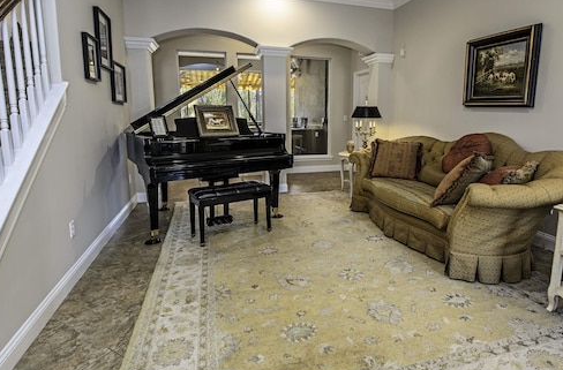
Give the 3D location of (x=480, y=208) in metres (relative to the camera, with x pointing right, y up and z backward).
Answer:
(1.37, -0.16, -2.25)

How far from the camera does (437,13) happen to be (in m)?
4.12

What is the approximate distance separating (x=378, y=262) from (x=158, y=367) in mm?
1788

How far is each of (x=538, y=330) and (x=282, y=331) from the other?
1475mm

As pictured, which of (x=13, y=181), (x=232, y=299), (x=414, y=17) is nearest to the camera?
(x=13, y=181)

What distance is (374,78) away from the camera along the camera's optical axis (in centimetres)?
530

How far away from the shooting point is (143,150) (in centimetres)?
323

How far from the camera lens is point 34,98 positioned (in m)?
2.12

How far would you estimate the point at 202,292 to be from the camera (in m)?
2.45

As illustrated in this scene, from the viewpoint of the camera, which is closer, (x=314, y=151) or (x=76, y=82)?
(x=76, y=82)

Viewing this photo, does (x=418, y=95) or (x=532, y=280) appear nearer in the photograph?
(x=532, y=280)

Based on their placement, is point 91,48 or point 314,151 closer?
point 91,48

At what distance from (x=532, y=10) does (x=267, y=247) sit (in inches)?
130

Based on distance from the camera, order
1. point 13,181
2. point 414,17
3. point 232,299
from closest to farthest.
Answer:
1. point 13,181
2. point 232,299
3. point 414,17

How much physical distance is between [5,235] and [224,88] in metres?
6.07

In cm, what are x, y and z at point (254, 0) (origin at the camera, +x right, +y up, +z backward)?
(-37, 256, -458)

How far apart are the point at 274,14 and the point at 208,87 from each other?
5.94 feet

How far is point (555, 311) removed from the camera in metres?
2.08

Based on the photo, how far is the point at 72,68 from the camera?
260 cm

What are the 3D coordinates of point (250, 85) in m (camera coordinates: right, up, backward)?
(-0.74, 2.48, -8.35)

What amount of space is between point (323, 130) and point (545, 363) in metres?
6.10

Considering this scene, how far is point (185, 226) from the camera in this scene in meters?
3.79

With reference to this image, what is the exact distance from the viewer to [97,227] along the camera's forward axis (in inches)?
124
